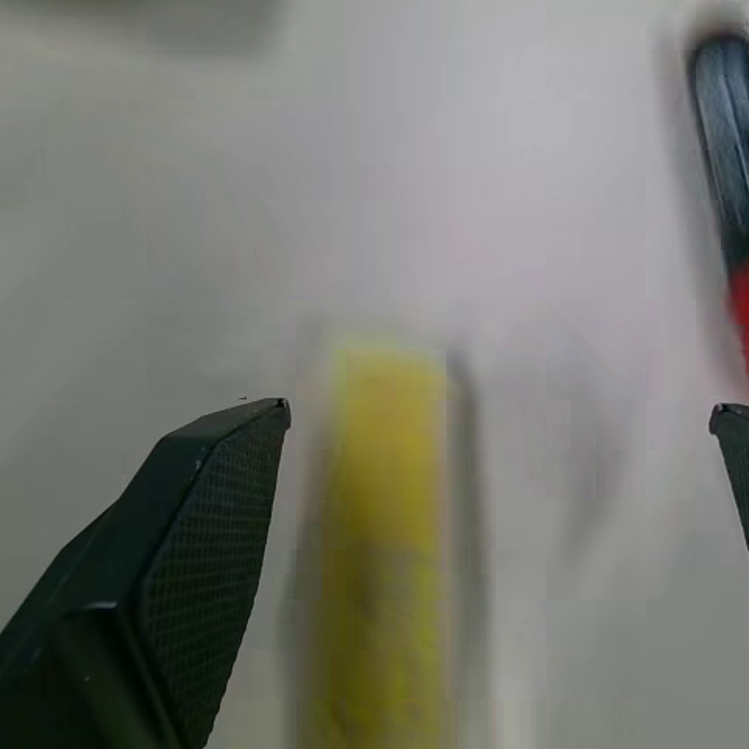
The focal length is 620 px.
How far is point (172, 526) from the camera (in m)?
0.062
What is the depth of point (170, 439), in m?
0.075
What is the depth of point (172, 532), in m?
0.062
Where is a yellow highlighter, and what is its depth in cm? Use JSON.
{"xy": [376, 529], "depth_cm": 10.5}
